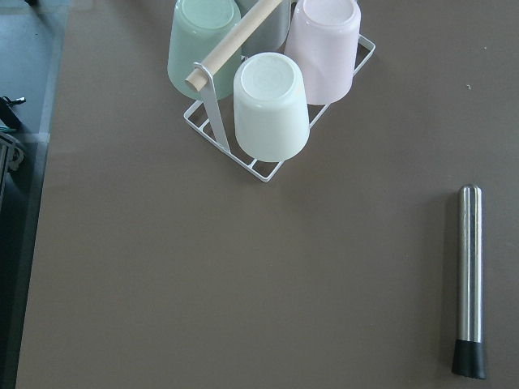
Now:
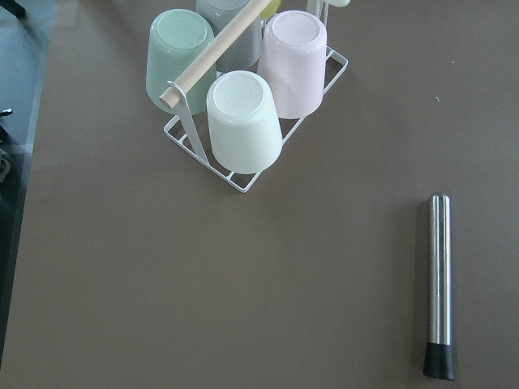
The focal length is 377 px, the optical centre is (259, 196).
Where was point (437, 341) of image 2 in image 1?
[467, 338]
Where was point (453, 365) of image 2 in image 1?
[484, 364]
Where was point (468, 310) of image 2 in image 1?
[499, 307]
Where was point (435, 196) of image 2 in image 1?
[466, 188]
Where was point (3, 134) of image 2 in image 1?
[16, 122]
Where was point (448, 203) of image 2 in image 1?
[479, 195]
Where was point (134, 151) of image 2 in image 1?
[153, 138]
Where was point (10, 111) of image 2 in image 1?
[23, 99]
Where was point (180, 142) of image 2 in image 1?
[200, 129]
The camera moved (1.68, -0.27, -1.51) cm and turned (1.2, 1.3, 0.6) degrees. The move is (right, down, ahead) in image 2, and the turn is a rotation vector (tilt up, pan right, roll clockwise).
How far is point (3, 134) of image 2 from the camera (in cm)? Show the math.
Same point in image 1: (16, 122)
Lens distortion: small
Corrected for the turn = (16, 122) rotated by (-1.2, -1.3, -0.6) degrees = (4, 132)
Disparity in y = 132 - 134 = -2 px, too small to triangulate
Estimated depth: about 141.1 cm
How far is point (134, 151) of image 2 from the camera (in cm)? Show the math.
Same point in image 1: (153, 138)
Lens distortion: small
Corrected for the turn = (153, 138) rotated by (-1.2, -1.3, -0.6) degrees = (143, 147)
Disparity in x = 143 - 134 = 9 px, too small to triangulate
Estimated depth: about 48.3 cm
